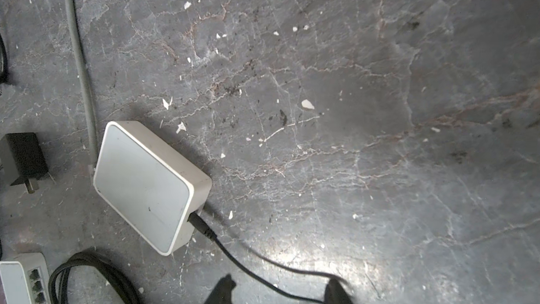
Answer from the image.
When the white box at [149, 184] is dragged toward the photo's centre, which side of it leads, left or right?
right

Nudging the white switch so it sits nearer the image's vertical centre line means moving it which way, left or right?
right

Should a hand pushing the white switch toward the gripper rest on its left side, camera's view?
yes

